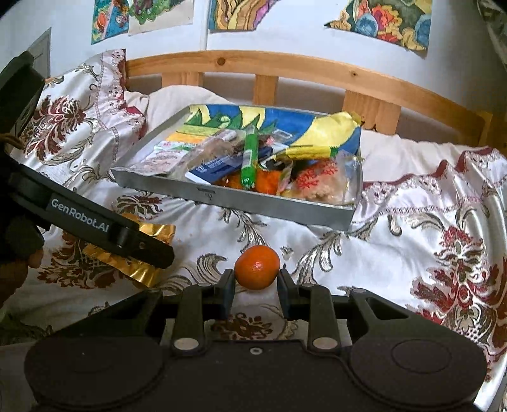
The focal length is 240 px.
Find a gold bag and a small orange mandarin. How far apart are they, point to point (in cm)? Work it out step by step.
Gold bag: pixel (139, 272), depth ≈ 15.9 cm
Small orange mandarin: pixel (257, 267), depth ≈ 13.8 cm
Difference in the image plane ≈ 8.9 cm
Depth difference = 15.9 - 13.8 = 2.1 cm
Distance = sqrt(difference in the image plane^2 + depth difference^2) = sqrt(8.9^2 + 2.1^2) = 9.1 cm
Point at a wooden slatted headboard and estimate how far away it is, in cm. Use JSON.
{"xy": [285, 68], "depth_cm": 40.0}
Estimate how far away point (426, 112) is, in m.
0.339
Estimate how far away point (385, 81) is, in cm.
34.2
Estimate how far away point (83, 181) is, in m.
0.288
